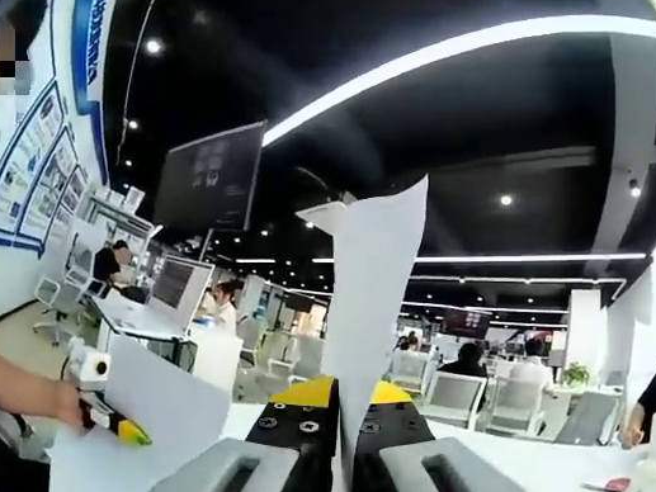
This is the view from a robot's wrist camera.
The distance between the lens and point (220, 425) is 0.26 metres.
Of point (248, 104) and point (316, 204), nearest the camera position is point (248, 104).
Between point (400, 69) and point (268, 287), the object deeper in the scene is point (268, 287).
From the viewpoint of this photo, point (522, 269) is 4.12 metres away.
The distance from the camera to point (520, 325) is 5.10 metres.
